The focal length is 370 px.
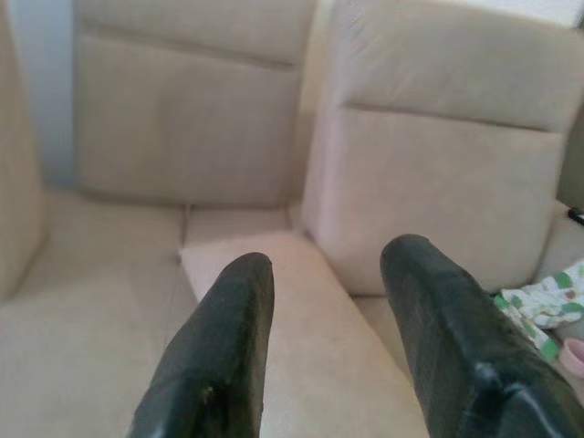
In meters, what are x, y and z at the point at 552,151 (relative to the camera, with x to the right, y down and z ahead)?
(0.603, -0.160, 0.864)

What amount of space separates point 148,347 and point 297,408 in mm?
309

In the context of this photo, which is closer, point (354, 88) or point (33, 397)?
point (33, 397)

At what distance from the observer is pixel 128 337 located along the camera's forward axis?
0.65 metres

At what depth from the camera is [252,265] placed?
0.09 m

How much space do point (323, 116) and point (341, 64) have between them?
0.354 ft

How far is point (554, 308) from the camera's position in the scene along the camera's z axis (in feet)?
2.74

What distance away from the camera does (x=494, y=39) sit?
775 millimetres

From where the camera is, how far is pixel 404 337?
0.281 ft

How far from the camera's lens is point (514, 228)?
0.87 metres

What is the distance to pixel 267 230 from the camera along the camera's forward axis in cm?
102.3

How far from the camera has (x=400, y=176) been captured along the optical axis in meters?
0.79

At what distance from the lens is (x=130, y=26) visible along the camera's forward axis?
2.855 feet

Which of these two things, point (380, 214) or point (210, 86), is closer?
point (380, 214)

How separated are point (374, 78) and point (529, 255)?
0.57 metres

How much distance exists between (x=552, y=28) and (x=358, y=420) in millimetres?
903

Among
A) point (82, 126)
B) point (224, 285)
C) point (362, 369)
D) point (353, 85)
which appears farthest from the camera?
point (82, 126)

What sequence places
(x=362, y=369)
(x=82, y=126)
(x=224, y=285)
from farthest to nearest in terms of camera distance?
(x=82, y=126) → (x=362, y=369) → (x=224, y=285)

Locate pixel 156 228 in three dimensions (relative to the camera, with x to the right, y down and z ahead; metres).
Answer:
(-0.350, 0.024, 0.942)

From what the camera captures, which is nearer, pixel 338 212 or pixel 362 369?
pixel 362 369

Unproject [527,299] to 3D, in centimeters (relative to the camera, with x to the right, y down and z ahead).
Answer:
(54.4, 18.8, 86.3)

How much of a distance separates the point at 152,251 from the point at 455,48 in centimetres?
79.2

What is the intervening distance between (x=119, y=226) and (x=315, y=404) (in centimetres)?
68.1
